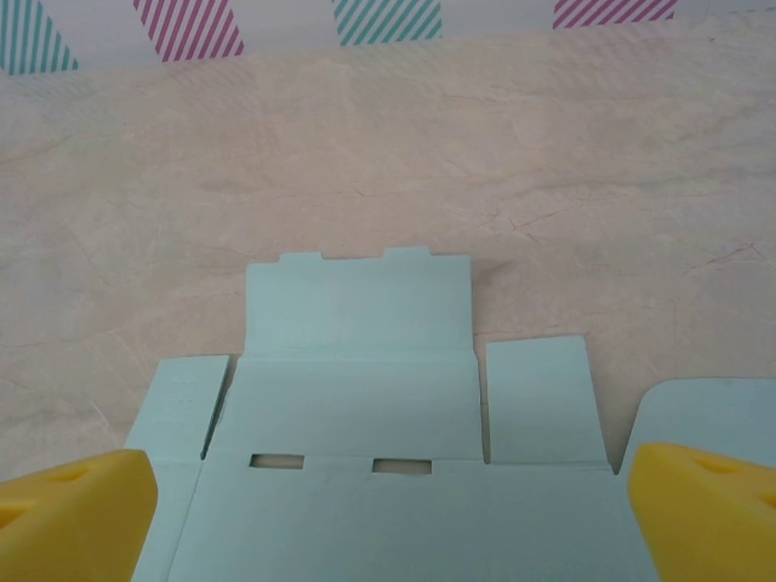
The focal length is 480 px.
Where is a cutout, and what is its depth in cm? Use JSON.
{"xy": [383, 466], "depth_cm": 16.5}
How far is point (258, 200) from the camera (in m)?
0.28
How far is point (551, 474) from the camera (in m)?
0.15
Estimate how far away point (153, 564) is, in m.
0.16
